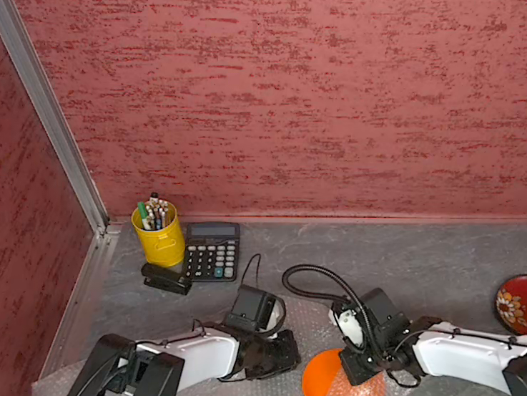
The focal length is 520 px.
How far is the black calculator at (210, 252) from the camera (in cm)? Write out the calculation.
Edge pixels: (182, 252), (239, 252)
Physical size ~ 12.6 cm
Size in pixels = 239 - 182 = 57 px
Distance = focal length * physical size / size in pixels = 520 * 12.6 / 57 = 114.9 cm
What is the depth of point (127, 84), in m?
0.999
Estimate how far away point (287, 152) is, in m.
1.109
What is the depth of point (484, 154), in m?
1.115
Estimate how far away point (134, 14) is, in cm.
89.1
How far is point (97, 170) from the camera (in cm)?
116.6
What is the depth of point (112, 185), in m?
1.195
